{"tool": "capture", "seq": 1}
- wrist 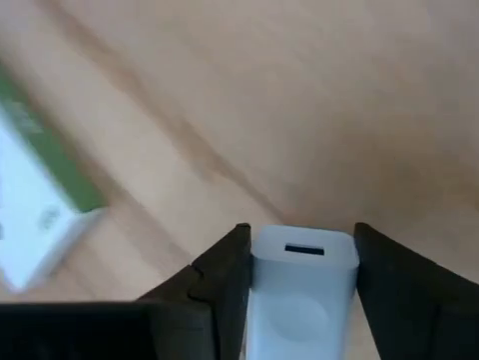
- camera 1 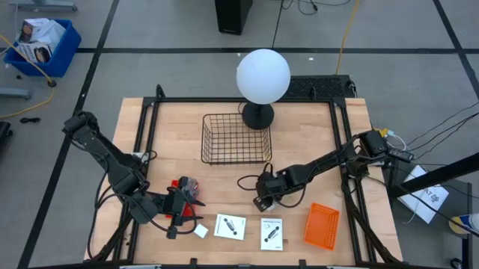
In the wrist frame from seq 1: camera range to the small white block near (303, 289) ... 101 mm
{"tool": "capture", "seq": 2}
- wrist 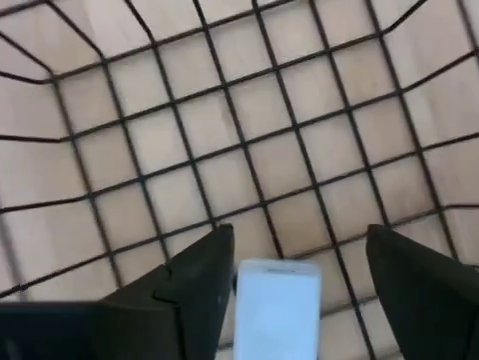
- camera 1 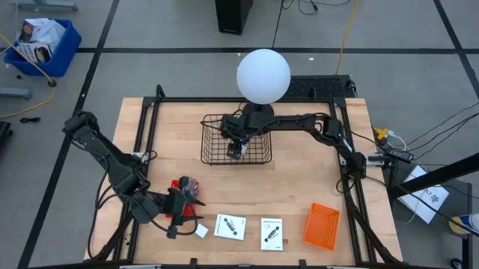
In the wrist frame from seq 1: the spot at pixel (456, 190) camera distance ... 91 mm
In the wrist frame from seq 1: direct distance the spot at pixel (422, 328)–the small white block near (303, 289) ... 44 mm
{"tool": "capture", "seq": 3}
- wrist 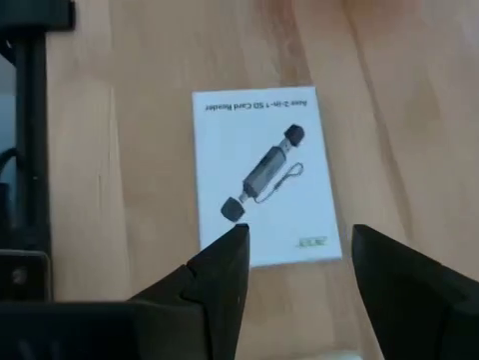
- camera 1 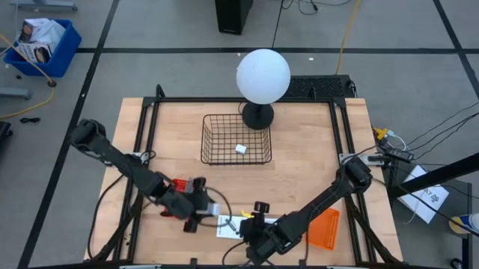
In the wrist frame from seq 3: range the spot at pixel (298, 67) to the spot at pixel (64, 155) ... 175 mm
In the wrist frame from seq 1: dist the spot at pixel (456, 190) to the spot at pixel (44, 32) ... 181 mm
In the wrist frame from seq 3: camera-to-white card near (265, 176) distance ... 206 mm
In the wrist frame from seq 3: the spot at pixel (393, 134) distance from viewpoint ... 233 mm
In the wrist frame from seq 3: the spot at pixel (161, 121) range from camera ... 232 mm
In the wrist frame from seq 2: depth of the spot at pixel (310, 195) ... 149 mm
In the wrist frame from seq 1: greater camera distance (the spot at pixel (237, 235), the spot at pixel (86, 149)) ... The spot at pixel (86, 149)
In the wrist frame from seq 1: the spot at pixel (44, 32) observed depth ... 157 mm
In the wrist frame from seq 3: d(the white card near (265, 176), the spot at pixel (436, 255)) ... 128 mm
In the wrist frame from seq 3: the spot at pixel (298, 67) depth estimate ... 246 mm
